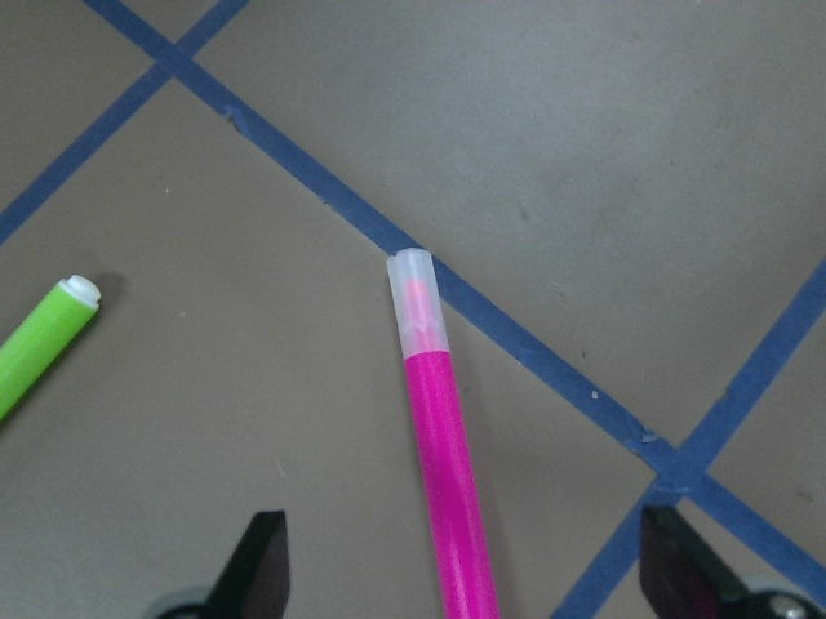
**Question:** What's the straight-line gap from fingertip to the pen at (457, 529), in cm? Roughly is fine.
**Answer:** 2 centimetres in a straight line.

